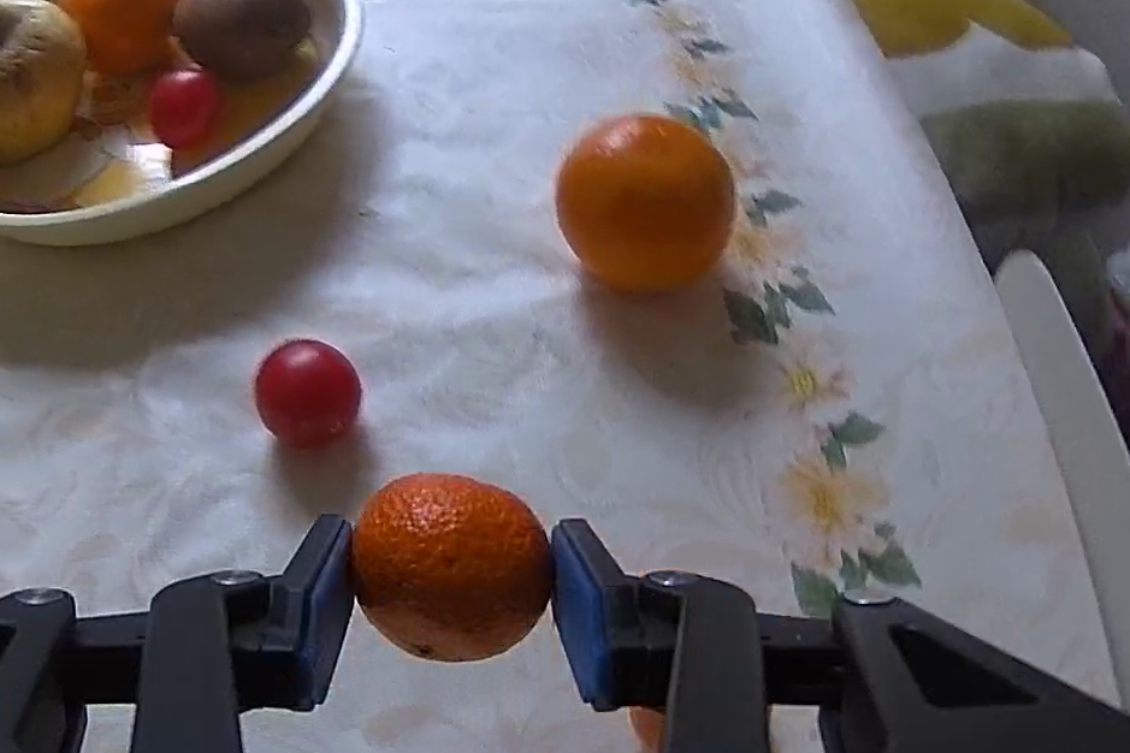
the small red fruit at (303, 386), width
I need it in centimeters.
3.0 centimeters
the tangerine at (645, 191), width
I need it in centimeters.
5.5 centimeters
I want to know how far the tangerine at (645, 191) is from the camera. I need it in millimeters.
253 millimeters
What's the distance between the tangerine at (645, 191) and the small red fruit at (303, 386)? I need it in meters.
0.112 meters
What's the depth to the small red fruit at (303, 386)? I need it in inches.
9.6 inches
